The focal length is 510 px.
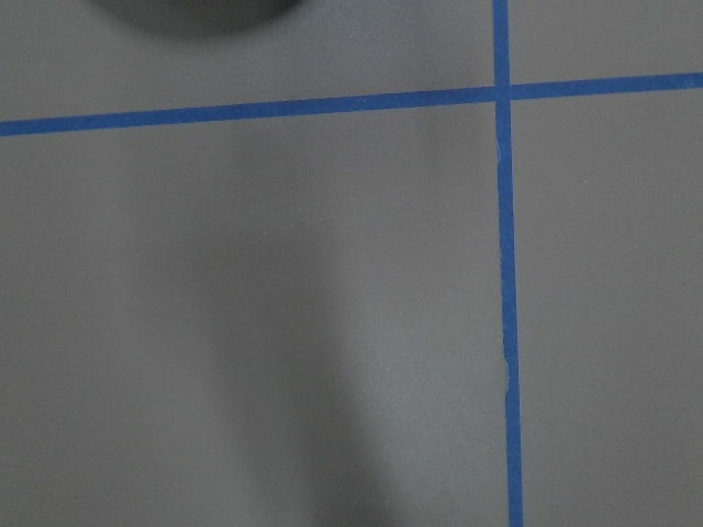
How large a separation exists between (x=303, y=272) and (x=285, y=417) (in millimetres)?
108

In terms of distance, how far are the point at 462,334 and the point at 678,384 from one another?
0.156m

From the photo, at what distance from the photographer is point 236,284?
14.31 inches

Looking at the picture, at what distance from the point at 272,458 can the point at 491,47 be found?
1.080 feet

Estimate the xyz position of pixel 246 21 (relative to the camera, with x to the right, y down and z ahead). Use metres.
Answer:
(-0.072, -0.164, 0.346)

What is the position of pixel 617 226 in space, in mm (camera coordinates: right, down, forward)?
(184, -24, 350)

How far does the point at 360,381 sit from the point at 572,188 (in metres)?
0.201

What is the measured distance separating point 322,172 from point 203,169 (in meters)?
0.084

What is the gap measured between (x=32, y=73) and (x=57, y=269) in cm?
13.9

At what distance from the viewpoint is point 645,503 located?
367 mm

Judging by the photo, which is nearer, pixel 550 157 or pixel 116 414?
pixel 550 157

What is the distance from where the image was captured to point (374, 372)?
0.366 m

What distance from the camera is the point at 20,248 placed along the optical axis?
366mm

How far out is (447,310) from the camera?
36.0 centimetres

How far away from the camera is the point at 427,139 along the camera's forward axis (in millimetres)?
349

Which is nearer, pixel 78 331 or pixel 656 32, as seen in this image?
pixel 656 32

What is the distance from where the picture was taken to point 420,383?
36.5 centimetres

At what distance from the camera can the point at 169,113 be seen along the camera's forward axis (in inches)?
13.94

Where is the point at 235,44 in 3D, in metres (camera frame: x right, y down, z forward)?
(-0.080, -0.149, 0.348)

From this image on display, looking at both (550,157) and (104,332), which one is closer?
(550,157)

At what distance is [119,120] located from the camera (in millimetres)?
356
